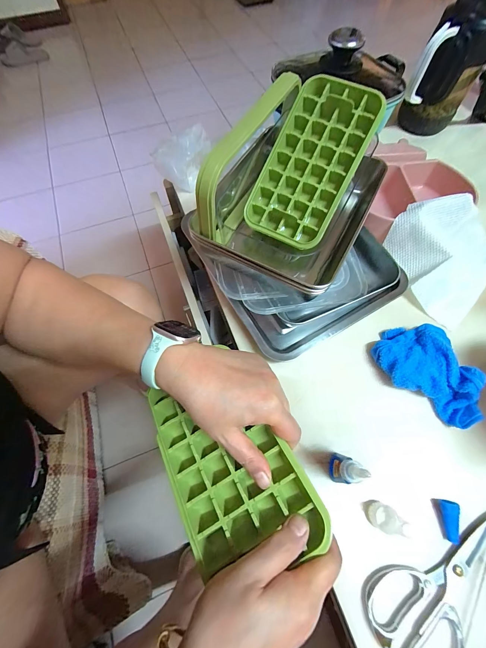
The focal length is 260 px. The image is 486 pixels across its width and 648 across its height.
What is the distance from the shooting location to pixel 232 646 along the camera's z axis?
162 mm

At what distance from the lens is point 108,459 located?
28.13 inches

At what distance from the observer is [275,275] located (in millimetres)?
319

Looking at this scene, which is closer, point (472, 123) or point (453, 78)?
point (453, 78)

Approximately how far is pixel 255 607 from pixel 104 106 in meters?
1.999

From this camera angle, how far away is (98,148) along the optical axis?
129.9cm

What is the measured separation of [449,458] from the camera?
33.3 centimetres

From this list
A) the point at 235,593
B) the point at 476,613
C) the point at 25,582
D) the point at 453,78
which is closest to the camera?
the point at 235,593

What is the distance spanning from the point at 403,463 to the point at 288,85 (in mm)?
496

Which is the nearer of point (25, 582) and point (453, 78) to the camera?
point (25, 582)

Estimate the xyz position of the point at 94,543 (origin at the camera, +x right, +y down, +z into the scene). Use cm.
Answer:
(-30.0, 44.1, 52.9)

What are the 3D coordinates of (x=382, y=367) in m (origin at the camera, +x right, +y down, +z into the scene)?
(0.193, 0.060, 0.363)

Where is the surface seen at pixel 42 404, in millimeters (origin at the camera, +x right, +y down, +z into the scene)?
(-282, 113, 371)

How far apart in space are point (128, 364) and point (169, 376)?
0.052m

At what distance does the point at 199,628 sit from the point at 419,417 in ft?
1.083

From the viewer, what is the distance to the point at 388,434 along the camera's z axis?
0.350 m

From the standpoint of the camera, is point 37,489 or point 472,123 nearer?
point 37,489

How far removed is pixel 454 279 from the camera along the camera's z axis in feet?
1.396

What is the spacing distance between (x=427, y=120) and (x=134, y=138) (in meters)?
1.353

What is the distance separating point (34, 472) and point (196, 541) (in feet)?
0.826

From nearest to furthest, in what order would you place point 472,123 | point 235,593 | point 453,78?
point 235,593, point 453,78, point 472,123

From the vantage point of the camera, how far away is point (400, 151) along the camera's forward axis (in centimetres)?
51.4

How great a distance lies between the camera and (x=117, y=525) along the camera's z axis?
2.139 feet
